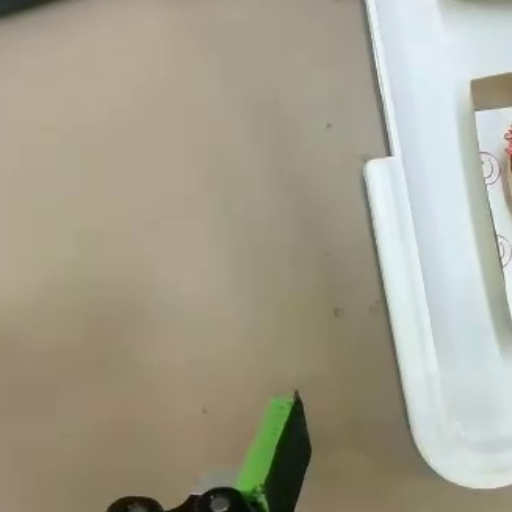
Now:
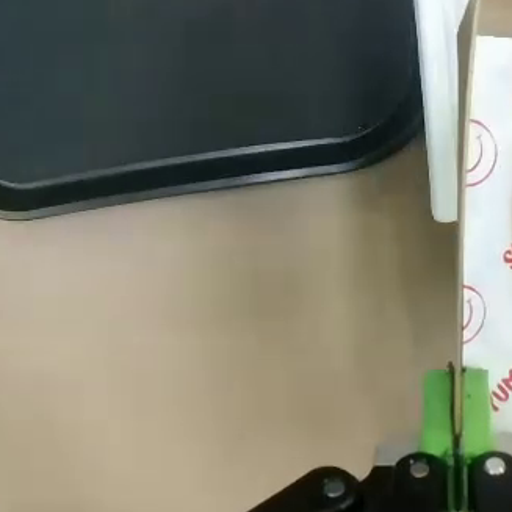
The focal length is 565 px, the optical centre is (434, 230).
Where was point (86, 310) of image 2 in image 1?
[27, 93]
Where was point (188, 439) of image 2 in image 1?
[99, 218]
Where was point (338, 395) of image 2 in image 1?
[250, 165]
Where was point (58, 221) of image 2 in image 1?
[17, 21]
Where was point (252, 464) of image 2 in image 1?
[160, 247]
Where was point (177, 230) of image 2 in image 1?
[111, 15]
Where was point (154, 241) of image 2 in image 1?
[91, 26]
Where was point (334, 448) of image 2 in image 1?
[245, 229]
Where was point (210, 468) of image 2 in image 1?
[118, 253]
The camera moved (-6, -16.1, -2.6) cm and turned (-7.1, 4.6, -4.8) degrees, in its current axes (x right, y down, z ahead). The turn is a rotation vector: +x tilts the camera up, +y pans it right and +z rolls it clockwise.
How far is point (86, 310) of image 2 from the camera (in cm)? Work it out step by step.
In image 1: (27, 93)
Lens distortion: too large to triangulate
Estimated depth ≈ 23.9 cm
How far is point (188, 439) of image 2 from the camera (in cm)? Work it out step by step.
In image 1: (99, 218)
Lens distortion: too large to triangulate
Estimated depth ≈ 26.2 cm
